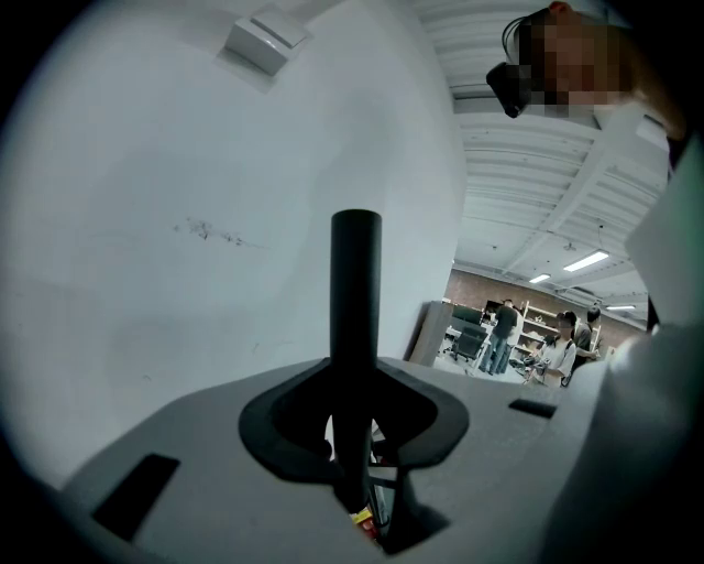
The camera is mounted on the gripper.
Give me the range from the camera to the surface at (421, 277). Report lengths in meters.
Answer: 0.816
distance camera the surface at (353, 155)
Report lengths in meters.
Answer: 0.282
Is the surface at (202, 289) nearer the camera than the surface at (295, 333), or is it the reverse?
Answer: surface at (202, 289)
Compute the depth of the surface at (394, 180) in camera coordinates. Report lengths in meters.
Answer: 0.411
Estimate how far from the lens the surface at (439, 227) is. Report lengths in meters.
Answer: 0.884
Could you tell me how far apart the surface at (353, 155) and the surface at (421, 277) really are (meters)?
Answer: 0.679
